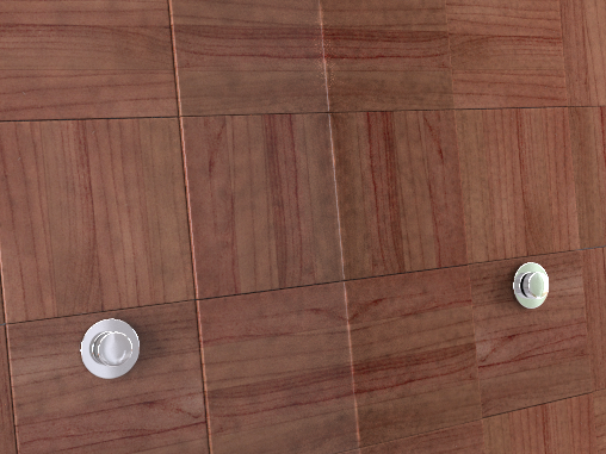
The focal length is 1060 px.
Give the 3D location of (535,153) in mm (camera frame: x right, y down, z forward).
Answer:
(332, -106, 1491)

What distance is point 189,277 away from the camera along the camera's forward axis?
73.1 inches

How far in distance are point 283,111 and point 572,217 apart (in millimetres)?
682

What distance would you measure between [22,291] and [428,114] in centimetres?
70

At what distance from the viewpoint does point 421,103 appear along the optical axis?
173 cm

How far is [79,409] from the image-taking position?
1.76 meters

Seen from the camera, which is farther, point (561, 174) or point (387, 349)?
point (387, 349)

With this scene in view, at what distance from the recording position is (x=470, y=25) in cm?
160

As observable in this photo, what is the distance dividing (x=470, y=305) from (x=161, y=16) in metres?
0.73

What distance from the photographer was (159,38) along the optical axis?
1.85 meters

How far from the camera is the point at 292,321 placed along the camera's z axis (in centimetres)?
194

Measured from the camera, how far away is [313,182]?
197 cm

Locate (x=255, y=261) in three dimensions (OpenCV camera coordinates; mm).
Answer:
(-83, 62, 1909)

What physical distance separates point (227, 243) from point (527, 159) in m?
0.61

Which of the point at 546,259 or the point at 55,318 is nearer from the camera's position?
the point at 546,259

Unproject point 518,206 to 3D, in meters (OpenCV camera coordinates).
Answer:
(0.32, -0.03, 1.53)

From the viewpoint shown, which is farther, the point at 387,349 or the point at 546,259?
the point at 387,349

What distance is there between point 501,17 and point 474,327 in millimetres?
483

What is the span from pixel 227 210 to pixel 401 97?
1.21 ft

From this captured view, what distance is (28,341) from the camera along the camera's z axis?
1.72 m

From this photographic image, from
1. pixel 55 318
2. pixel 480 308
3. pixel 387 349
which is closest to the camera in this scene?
pixel 480 308

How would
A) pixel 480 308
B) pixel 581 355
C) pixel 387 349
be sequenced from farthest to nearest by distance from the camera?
pixel 387 349, pixel 480 308, pixel 581 355

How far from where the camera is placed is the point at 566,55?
4.65 feet
